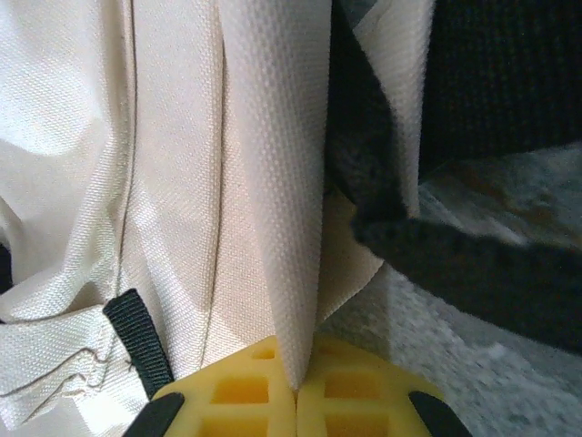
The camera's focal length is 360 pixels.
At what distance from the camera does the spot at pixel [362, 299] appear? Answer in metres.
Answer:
0.086 m
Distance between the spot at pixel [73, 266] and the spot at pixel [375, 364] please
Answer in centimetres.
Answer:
9.7 cm
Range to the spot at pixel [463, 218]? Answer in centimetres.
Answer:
6.8 cm
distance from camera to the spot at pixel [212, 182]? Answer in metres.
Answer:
0.088 m
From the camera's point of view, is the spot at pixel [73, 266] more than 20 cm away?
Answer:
Nope
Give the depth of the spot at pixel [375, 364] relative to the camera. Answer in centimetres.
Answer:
7.3 cm
